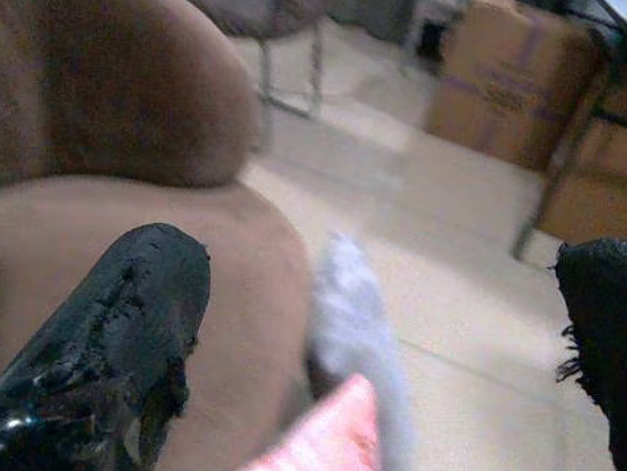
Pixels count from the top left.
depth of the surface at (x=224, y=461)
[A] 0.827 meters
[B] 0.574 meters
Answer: B
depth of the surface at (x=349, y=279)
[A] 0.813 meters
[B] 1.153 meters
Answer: A
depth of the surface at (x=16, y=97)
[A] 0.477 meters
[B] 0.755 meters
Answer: B
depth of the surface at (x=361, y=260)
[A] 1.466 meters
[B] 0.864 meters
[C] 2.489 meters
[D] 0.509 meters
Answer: B
